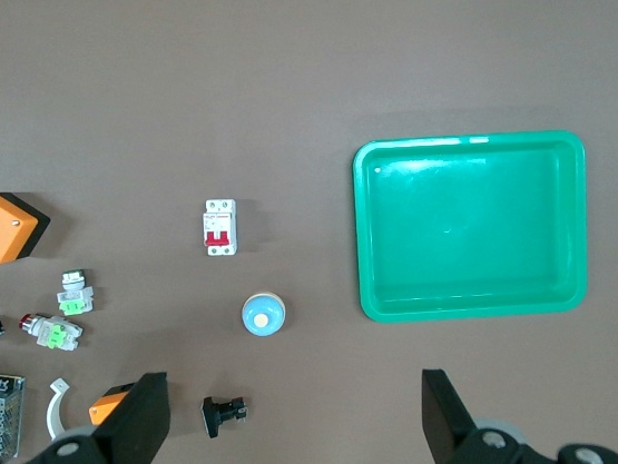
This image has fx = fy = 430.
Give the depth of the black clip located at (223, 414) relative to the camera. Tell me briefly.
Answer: Roughly 659 millimeters from the viewpoint.
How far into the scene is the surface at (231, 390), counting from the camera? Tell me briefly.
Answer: Estimated at 676 millimeters.
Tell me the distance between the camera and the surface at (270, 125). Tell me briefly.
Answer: It's 631 millimeters away.
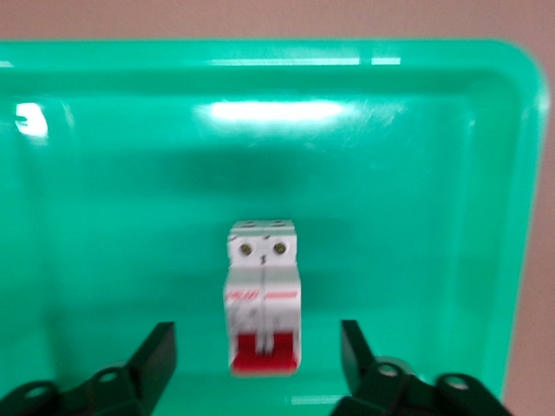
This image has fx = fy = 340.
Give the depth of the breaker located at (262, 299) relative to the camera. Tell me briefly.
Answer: Roughly 162 millimeters from the viewpoint.
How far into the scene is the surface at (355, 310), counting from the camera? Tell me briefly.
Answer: Estimated at 235 millimeters.
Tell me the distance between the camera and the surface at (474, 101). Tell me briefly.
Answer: It's 193 millimeters away.
